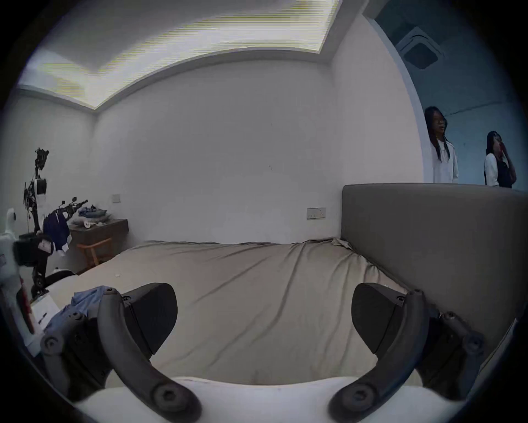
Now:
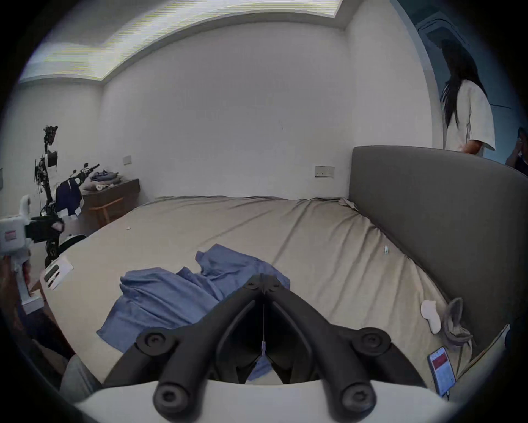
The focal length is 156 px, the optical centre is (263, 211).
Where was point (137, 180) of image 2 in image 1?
[125, 221]
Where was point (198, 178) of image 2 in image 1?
[189, 223]
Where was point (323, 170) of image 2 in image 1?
[314, 212]
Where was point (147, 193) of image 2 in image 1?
[136, 235]
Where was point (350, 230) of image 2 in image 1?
[348, 271]
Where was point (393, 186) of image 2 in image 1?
[387, 224]
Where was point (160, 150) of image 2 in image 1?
[150, 192]
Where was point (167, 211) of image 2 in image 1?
[158, 258]
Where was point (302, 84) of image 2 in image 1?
[290, 127]
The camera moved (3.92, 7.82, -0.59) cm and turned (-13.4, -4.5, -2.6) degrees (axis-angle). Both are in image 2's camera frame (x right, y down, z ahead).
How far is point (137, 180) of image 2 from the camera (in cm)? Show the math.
Same point in image 1: (125, 221)
Lens distortion: too large to triangulate
Estimated depth ≈ 141.7 cm
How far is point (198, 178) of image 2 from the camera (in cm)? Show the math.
Same point in image 1: (189, 223)
Lens distortion: too large to triangulate
Estimated depth ≈ 139.1 cm
